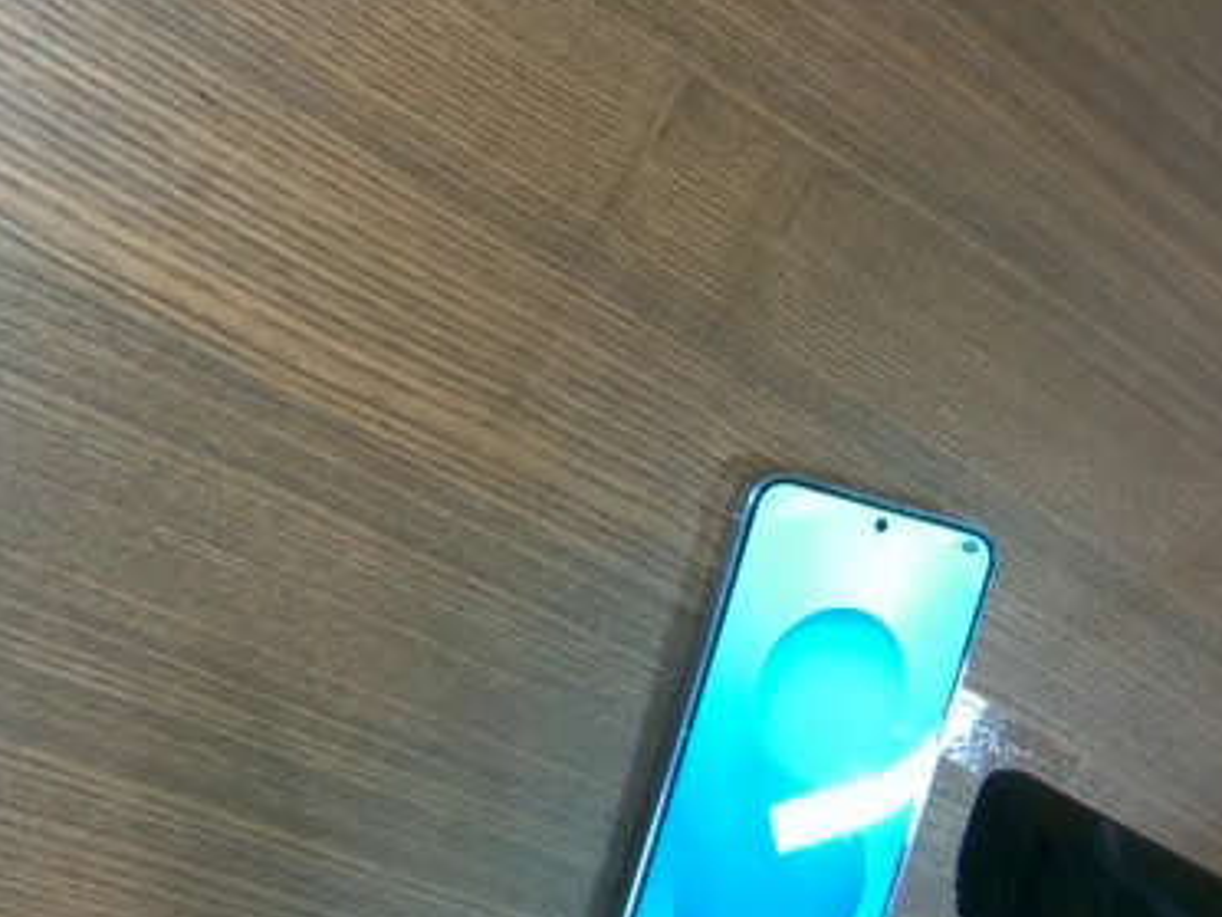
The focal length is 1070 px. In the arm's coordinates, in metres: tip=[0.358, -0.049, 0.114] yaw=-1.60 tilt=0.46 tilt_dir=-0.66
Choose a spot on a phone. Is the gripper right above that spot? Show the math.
Phone: at (852, 589)
Going straight down, the gripper lands at: (283, 552)
Error right in the picture ≈ 0.130 m
Error up in the picture ≈ -0.013 m
Picture right, in the arm's axes = (cos(yaw), sin(yaw)) = (cos(-1.60), sin(-1.60)) = (-0.029, -1.000)
Picture up, in the arm's axes = (-sin(yaw), cos(yaw)) = (1.000, -0.029)
Move = error right × picture right + error up × picture up = 0.130 × (-0.029, -1.000) + (-0.013) × (1.000, -0.029) = (-0.017, -0.130) m
Target = tip + move = (0.358, -0.049) + (-0.017, -0.130) = (0.341, -0.179) m
Distance to move = √((-0.017)² + (-0.130)²) = 0.131 m
Lined up (within 0.02 m)? 0.131 ≥ 0.02, so no
